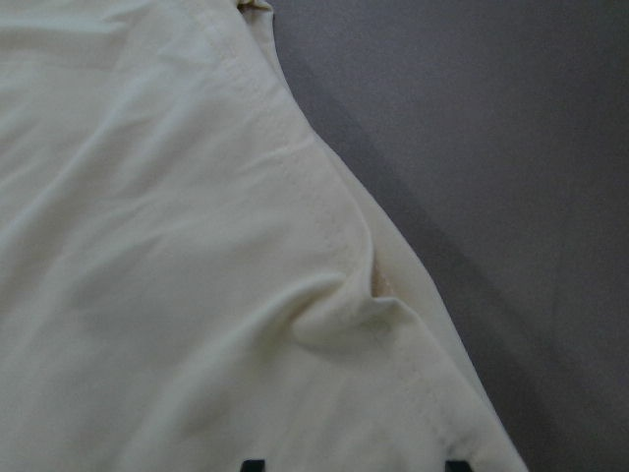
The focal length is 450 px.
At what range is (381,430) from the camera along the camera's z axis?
15.9cm

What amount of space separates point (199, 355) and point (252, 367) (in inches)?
0.90

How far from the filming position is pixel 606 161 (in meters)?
0.175

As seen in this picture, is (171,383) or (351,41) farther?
(351,41)

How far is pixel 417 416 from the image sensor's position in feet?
0.506

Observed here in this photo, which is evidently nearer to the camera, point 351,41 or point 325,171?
point 325,171

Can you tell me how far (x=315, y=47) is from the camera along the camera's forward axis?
21.5 cm

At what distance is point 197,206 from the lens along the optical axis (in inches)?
7.67

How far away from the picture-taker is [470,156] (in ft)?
0.611

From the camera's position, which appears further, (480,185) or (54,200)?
(54,200)

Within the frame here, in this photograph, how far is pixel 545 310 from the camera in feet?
0.540

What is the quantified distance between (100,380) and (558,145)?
0.207m

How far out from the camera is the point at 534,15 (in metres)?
0.197

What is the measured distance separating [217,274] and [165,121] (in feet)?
0.249

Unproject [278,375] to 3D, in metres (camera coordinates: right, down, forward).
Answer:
(-0.014, 0.054, 0.176)

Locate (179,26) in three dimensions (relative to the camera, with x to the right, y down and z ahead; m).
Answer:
(-0.065, -0.100, 0.218)

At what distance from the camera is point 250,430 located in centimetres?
17.3

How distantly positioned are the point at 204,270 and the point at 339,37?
0.408ft

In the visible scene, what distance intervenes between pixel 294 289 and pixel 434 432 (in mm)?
71

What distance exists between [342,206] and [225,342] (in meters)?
0.072

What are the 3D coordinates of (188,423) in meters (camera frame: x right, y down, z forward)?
(-0.050, 0.074, 0.178)
